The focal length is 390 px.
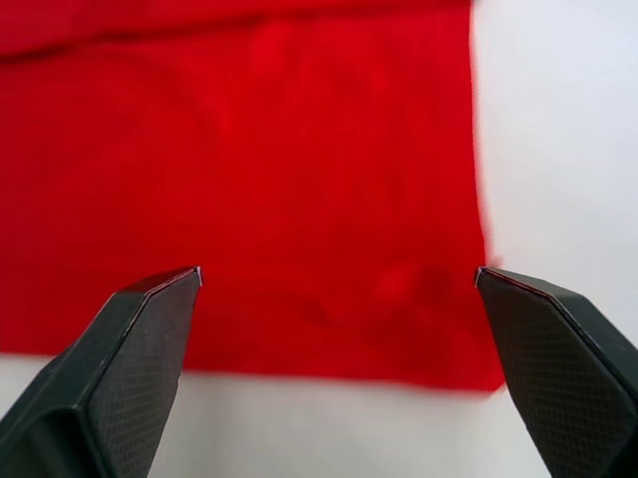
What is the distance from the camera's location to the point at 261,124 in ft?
0.624

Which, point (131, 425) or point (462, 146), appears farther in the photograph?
point (462, 146)

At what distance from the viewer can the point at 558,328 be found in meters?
0.068

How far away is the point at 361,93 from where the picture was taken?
18.9cm

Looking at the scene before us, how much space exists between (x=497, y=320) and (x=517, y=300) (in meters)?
0.012

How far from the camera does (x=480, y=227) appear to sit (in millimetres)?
154

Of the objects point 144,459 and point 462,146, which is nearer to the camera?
point 144,459

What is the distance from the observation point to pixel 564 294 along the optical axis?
72 millimetres

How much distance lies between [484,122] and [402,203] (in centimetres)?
5.8

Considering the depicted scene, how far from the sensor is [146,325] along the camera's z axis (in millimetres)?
69

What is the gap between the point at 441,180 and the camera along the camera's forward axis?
0.164 m

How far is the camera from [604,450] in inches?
2.30

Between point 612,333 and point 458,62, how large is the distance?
0.163 meters

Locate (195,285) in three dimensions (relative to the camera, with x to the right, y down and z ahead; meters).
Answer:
(-0.032, 0.013, 0.102)

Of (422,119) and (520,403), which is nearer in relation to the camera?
(520,403)

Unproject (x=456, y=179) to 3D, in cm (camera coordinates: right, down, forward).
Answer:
(5.8, -2.4, 16.4)

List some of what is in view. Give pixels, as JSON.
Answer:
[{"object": "shirt", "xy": [300, 169]}]

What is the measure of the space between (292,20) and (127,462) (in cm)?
21.4
